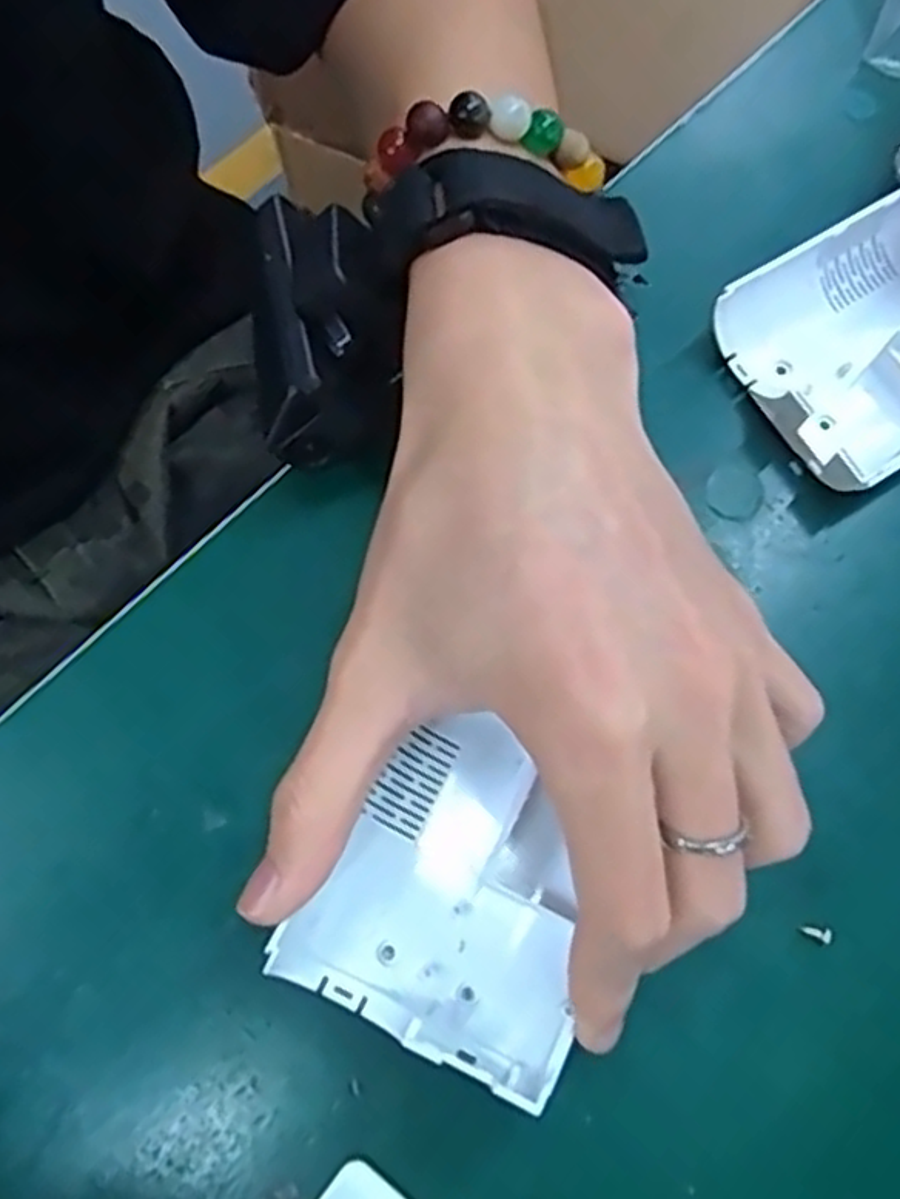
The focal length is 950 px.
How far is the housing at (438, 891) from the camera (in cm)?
22.0
